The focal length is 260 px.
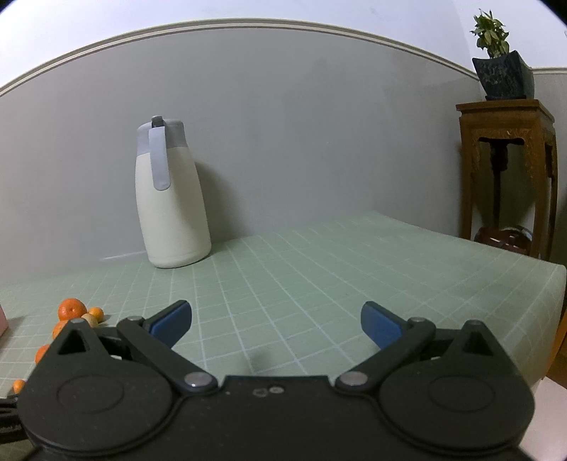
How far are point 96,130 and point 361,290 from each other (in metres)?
0.64

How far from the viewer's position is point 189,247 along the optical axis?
18.43 inches

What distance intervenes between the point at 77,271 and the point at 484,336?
70.2cm

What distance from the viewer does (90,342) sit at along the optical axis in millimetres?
64

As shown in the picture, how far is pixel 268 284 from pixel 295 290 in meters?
0.04

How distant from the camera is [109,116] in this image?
474mm

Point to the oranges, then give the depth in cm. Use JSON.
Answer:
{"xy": [72, 308], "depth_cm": 25.7}

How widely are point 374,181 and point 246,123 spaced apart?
389 millimetres

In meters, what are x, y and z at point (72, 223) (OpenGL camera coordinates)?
(-0.494, 0.043, -0.496)

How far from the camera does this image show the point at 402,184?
0.74 meters

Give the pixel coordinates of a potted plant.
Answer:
(499, 71)

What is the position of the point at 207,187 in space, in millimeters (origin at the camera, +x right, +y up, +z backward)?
(-160, 123, -582)

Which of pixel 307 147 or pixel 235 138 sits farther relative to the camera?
pixel 307 147

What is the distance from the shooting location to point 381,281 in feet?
1.06

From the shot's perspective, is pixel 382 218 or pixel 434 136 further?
pixel 434 136

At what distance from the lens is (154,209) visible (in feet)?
1.41

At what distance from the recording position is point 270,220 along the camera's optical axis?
64.2cm

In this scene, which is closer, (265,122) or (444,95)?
(265,122)

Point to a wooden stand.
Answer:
(501, 118)

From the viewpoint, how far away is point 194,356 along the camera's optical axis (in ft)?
0.74
